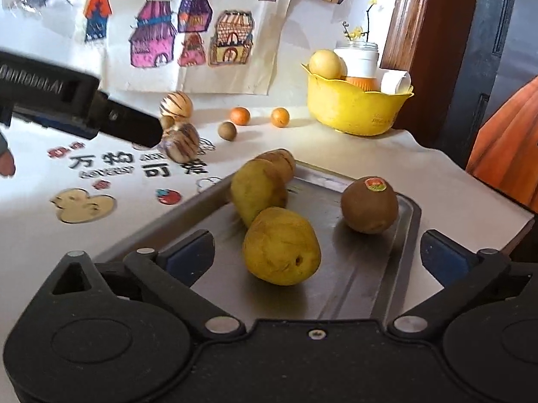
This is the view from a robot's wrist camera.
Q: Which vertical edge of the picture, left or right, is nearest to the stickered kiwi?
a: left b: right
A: b
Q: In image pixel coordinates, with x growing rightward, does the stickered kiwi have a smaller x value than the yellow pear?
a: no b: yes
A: a
